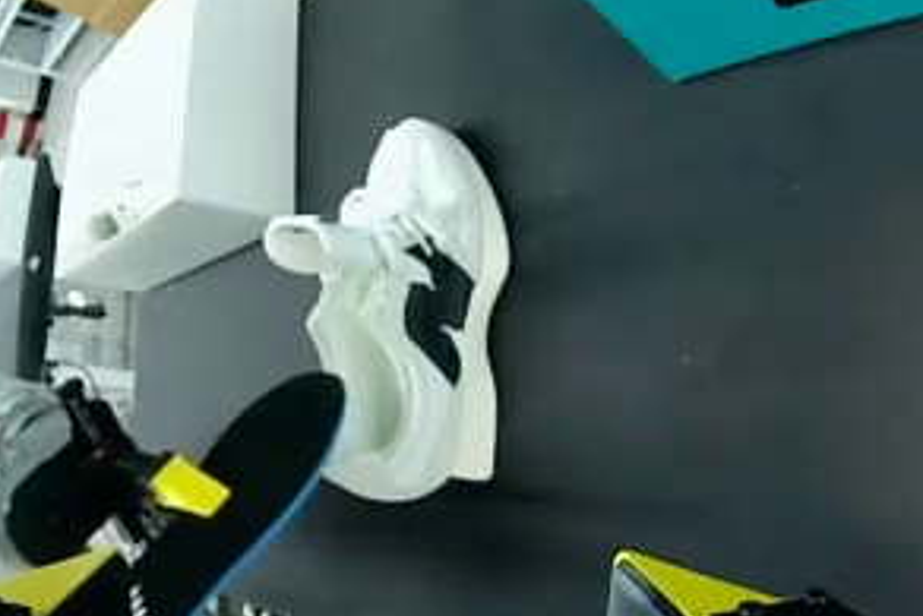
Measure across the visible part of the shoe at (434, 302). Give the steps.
Real span ≈ 14.1 cm
Endpoints: (312, 336), (501, 285)
Span in the image = sqrt((501 - 312)^2 + (336 - 285)^2) = 196 px
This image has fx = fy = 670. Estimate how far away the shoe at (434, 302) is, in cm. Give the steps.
Distance = focal length * real span / span in the image = 670 * 14.1 / 196 = 48.2 cm
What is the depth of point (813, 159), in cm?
32.7
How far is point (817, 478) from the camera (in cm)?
31.1
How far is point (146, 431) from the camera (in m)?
0.896
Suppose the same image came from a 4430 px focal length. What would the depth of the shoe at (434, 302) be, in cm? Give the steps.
Distance = focal length * real span / span in the image = 4430 * 14.1 / 196 = 318.7 cm
